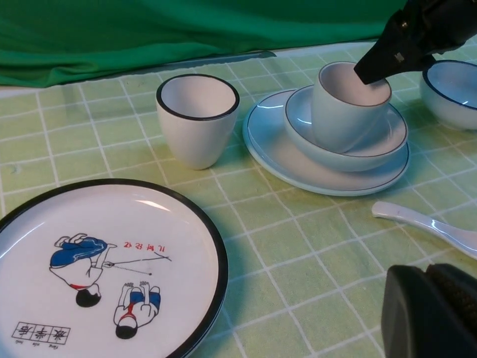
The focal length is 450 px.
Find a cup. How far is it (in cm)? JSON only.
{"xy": [197, 97], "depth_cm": 43.9}
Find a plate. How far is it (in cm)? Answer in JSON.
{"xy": [95, 276], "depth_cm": 34.8}
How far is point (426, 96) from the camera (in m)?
0.535
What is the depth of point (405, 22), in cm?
38.4
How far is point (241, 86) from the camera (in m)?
0.562
